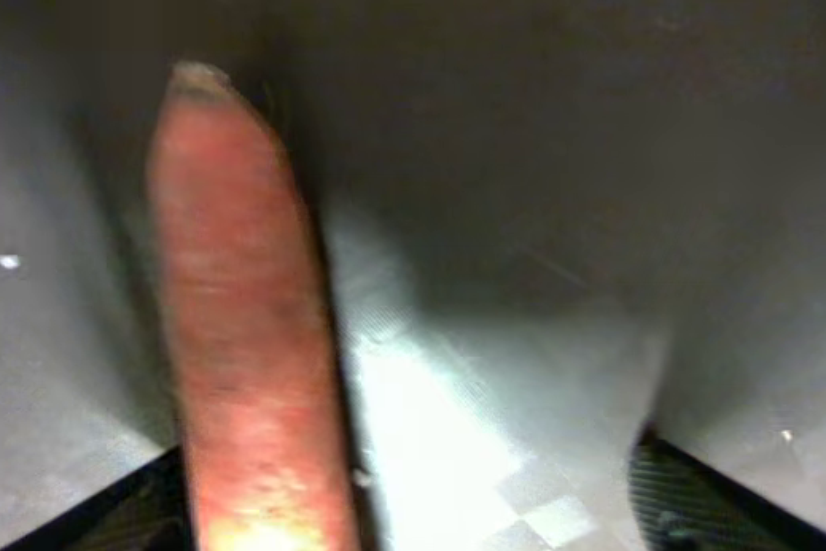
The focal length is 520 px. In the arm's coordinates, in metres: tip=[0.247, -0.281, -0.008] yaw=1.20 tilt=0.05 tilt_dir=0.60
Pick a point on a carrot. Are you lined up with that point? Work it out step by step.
Carrot: pixel (247, 328)
Spot straight below the gripper: (409, 470)
Gap right in the image ≈ -0.020 m
Gap up in the image ≈ 0.040 m
Image right, in the arm's axes = (cos(yaw), sin(yaw)) = (cos(1.20), sin(1.20)) = (0.362, 0.932)
Image up, in the arm's axes = (-sin(yaw), cos(yaw)) = (-0.932, 0.362)
Move = gap right × image right + gap up × image up = -0.020 × (0.362, 0.932) + 0.040 × (-0.932, 0.362) = (-0.045, -0.004) m
Goal = tip + move = (0.247, -0.281) + (-0.045, -0.004) = (0.202, -0.285) m
Length of the move = √((-0.045)² + (-0.004)²) = 0.045 m
Lined up (within 0.02 m)? 0.045 ≥ 0.02, so no
